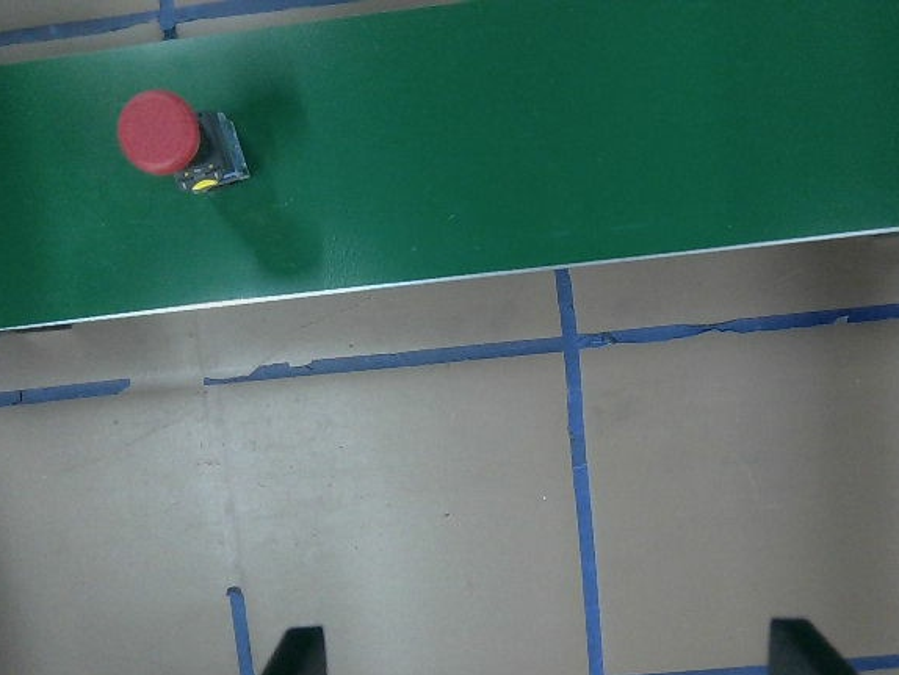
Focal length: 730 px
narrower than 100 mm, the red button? Yes
